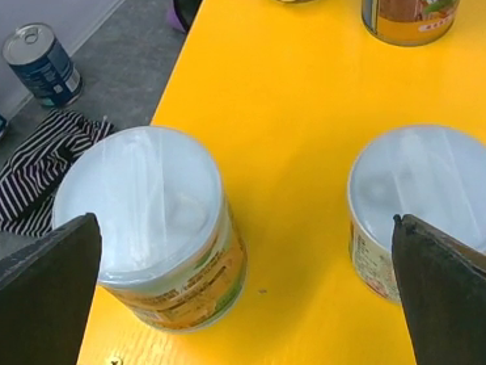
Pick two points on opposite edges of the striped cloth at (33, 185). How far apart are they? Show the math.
Real span ≈ 20.1 cm
Endpoints: (6, 230), (79, 113)
Apparent span = √((79 − 6)² + (230 − 113)²) = 138 px
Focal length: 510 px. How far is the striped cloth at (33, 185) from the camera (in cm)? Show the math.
Depth = focal length × real span / apparent span = 510 × 20.1 / 138 = 74.3 cm
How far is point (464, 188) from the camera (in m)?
0.215
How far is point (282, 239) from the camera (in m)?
0.291
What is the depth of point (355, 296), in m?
0.269
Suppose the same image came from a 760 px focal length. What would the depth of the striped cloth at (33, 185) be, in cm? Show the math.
Depth = focal length × real span / apparent span = 760 × 20.1 / 138 = 110.7 cm
